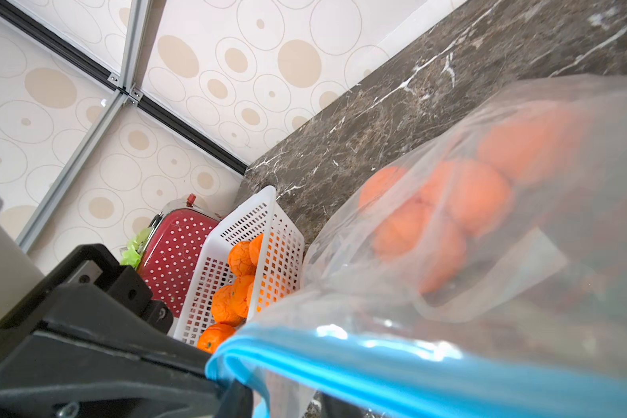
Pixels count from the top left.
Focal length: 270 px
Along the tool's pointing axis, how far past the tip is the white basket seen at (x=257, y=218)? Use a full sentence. To be level with the white basket, the gripper must still advance 38.5 centimetres.
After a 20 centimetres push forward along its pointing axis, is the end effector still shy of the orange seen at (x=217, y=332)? yes
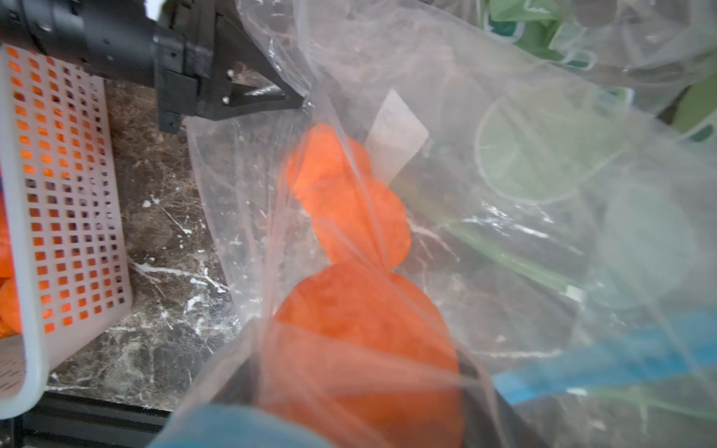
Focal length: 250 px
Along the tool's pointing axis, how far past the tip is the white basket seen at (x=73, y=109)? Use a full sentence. To be level with the white basket, the gripper must still advance 19.0 centimetres.
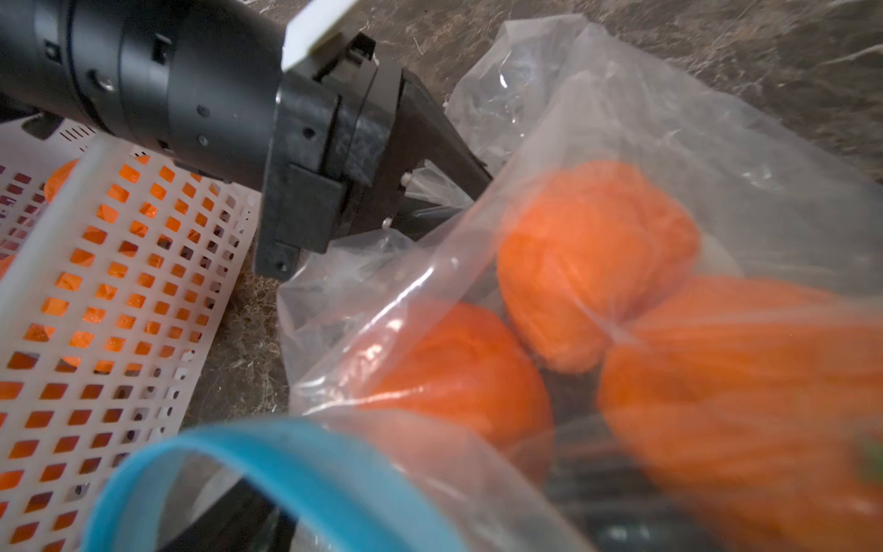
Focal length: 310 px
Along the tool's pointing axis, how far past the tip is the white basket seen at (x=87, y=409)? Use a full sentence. To be level with the white basket, the gripper must still advance 3.9 centimetres.
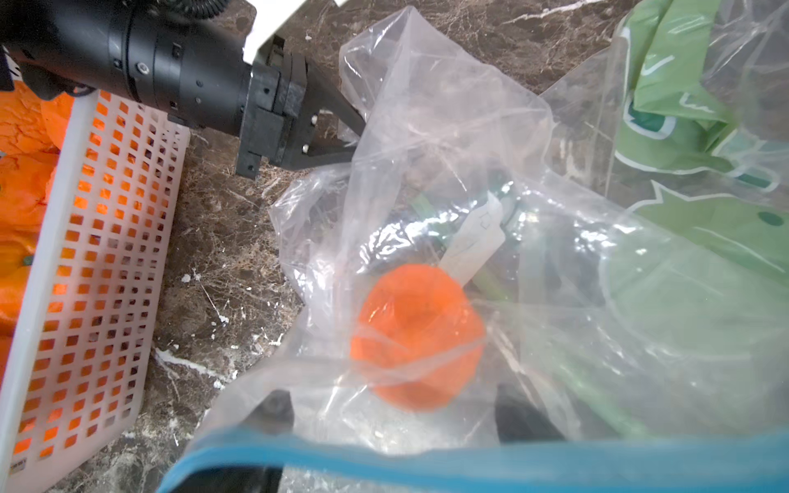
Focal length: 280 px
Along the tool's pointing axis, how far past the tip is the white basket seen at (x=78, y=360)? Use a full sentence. To be level with the white basket, the gripper must still advance 7.1 centimetres.
